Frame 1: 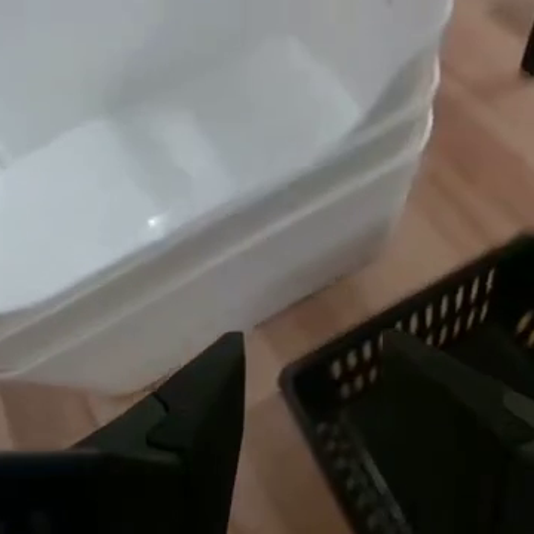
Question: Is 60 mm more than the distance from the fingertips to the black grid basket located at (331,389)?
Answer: No.

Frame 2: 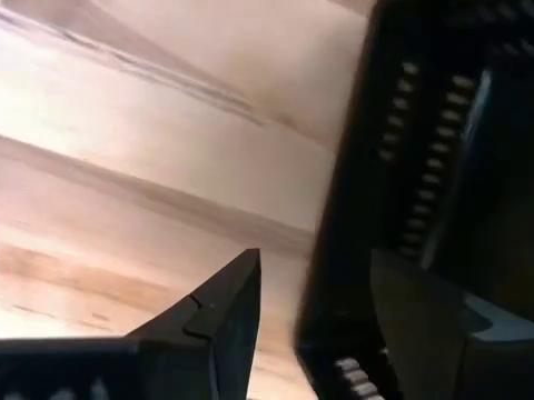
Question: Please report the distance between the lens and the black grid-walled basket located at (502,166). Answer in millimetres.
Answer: About 151 mm.

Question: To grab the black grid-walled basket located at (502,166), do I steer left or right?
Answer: Right.

